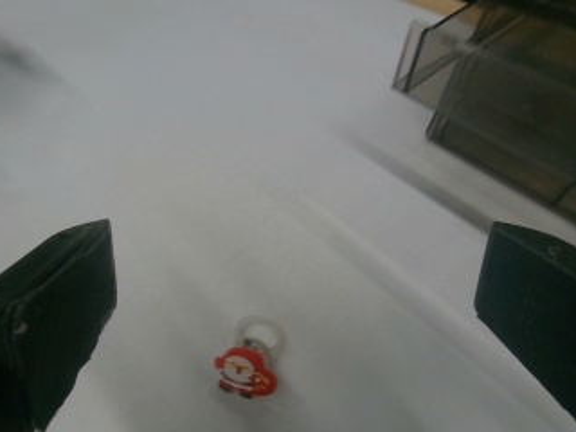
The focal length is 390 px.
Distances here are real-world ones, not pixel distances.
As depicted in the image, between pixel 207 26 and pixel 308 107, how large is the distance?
14.4 centimetres

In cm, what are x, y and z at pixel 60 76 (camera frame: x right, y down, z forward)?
(-17.5, -10.8, 28.5)

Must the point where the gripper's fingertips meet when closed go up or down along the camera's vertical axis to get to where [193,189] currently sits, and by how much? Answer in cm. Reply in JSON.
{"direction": "up", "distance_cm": 2.4}

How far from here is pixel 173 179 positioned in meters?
0.227

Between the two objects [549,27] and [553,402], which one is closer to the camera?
[553,402]

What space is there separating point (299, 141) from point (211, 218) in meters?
0.083

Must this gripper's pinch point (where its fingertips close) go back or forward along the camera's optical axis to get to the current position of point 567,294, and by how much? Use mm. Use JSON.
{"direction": "back", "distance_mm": 38}

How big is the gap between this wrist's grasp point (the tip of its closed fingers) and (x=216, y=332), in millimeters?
80

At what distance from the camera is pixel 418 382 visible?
166mm

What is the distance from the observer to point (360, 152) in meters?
0.253

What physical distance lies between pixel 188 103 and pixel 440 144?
0.173 m

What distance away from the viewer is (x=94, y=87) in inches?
10.96

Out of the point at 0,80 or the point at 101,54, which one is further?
the point at 101,54

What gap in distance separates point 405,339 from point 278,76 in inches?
8.38

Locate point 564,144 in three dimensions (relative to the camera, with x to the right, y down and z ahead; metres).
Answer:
(0.094, -0.024, 0.142)

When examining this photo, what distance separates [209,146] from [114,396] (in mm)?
153

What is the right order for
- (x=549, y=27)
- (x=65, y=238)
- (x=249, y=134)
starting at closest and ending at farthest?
(x=65, y=238)
(x=549, y=27)
(x=249, y=134)

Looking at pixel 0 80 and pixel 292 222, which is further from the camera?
pixel 0 80

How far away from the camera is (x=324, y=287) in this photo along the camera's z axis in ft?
0.624

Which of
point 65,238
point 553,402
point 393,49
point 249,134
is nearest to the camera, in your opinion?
point 65,238

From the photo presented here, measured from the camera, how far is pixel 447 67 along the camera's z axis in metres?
0.155

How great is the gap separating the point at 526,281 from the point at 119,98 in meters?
0.273

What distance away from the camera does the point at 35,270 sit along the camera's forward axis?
0.064m

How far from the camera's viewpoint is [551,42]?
0.645 feet

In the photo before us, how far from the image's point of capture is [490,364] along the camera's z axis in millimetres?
174

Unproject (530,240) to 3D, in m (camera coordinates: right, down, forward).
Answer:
(0.049, 0.005, 0.084)

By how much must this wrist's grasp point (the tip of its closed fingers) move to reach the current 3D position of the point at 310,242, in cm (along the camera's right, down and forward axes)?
(1.2, 0.5, 9.4)
